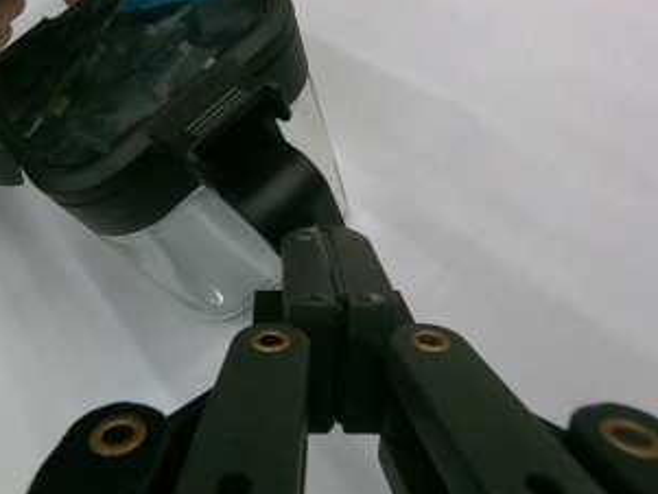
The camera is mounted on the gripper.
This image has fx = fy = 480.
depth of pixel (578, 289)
It's about 5.9 in away.
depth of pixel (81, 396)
It's about 6.4 in away.
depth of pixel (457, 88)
It's about 7.8 in away.
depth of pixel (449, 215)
It's about 6.7 in away.
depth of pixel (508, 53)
It's about 7.9 in away.
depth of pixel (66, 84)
It's about 4.3 in away.
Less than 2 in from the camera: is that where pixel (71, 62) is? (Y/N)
N
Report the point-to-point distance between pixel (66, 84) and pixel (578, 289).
Looks like 6.0 in.
